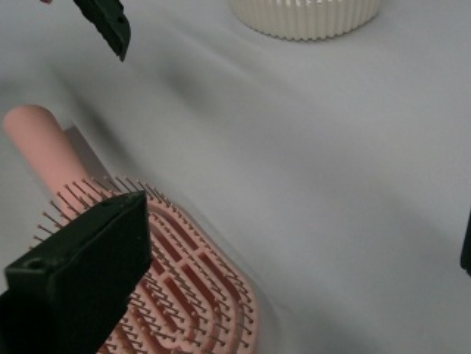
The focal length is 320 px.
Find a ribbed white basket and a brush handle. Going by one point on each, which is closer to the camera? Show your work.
Ribbed white basket: pixel (287, 18), depth ≈ 24.6 cm
Brush handle: pixel (34, 132), depth ≈ 19.9 cm
Depths: 19.9 < 24.6
Closer: brush handle
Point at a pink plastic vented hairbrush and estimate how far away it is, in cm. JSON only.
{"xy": [192, 313], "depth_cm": 13.7}
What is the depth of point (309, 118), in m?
0.213
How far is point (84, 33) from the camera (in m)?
0.319
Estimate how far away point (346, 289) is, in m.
0.148
